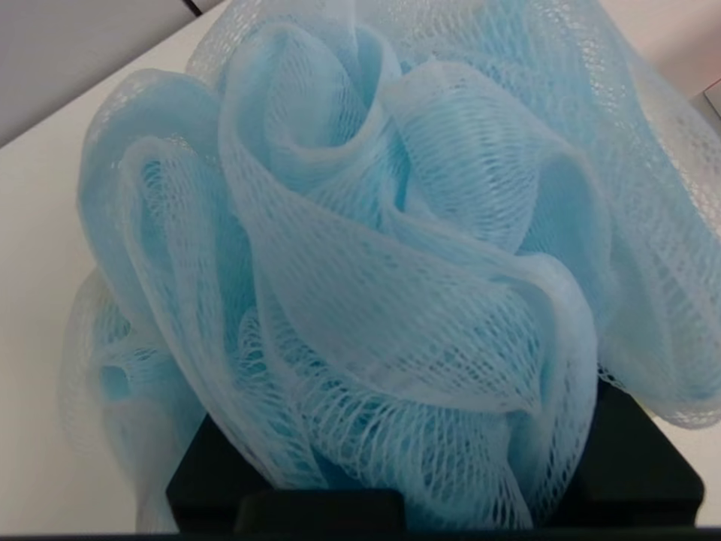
If I'm looking through this camera, how far away is point (7, 171)? Answer in a sentence. -> From where the picture was taken, point (7, 171) is about 25.6 cm away.
From this vantage point, how far off is point (92, 71)? Answer in a sentence. -> The depth of point (92, 71) is 24.7 cm.
From this vantage point, how far off is point (7, 122)? Answer in a sentence. -> In camera coordinates, point (7, 122) has a depth of 24.9 cm.
what depth is point (26, 472) at
Answer in a sentence. -> The z-distance from the camera to point (26, 472) is 24.7 cm.
Measure how much further back point (173, 57) is relative to point (41, 30). Answer in a sentence. -> Relative to the camera, point (173, 57) is deeper than point (41, 30) by 3.8 cm.
Can you tell how far point (69, 443) is from the camera? Answer in a sentence. -> Point (69, 443) is at a depth of 24.5 cm.
How much is the distance from point (92, 71) to point (41, 30)? Answer in a sentence. -> The Euclidean distance from point (92, 71) to point (41, 30) measures 3.5 cm.
Please estimate how far point (7, 171) lies from point (173, 57). Answer in a sentence. -> The estimated distance from point (173, 57) to point (7, 171) is 10.8 cm.
